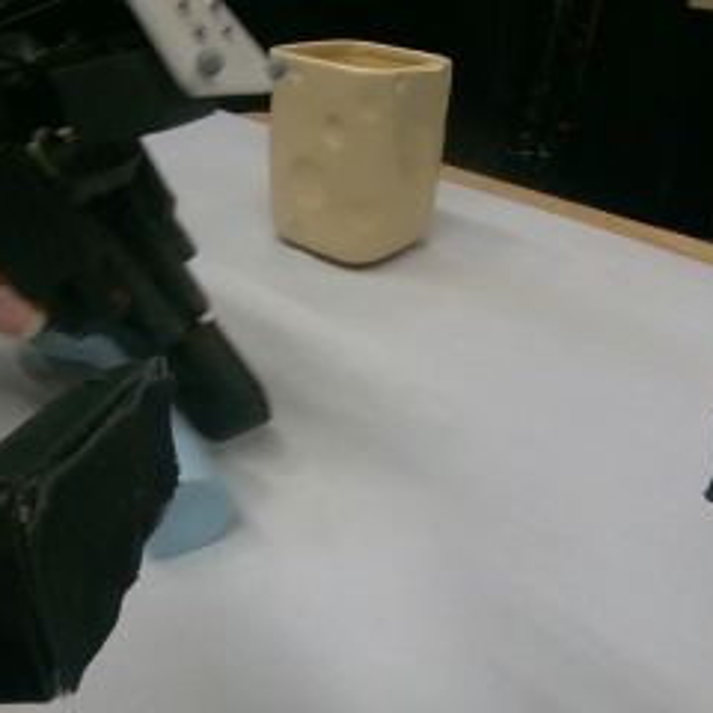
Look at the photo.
Prompt: Compared to 4 cm, is the cup at x=360, y=96 wider? (yes/no)
Response: Yes.

